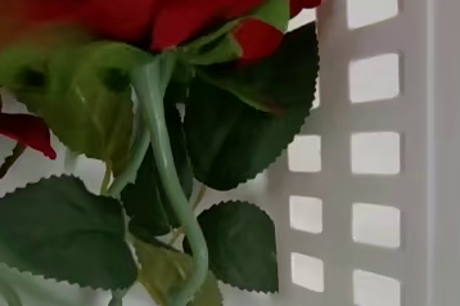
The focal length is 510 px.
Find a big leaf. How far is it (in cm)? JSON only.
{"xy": [222, 139], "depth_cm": 19.4}
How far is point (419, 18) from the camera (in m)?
0.16
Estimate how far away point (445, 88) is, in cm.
15.2
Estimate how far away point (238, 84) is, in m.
0.18
